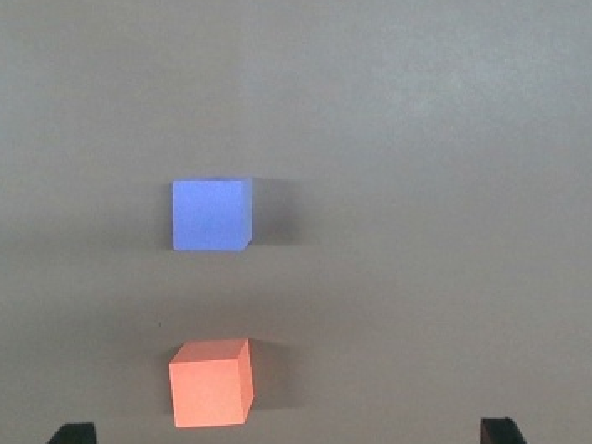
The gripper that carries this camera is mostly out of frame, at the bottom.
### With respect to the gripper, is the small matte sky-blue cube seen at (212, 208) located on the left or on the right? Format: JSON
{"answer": "left"}

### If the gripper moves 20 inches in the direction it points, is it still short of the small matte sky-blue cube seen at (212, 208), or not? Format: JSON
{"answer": false}

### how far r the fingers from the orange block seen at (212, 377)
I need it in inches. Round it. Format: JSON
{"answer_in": 17}

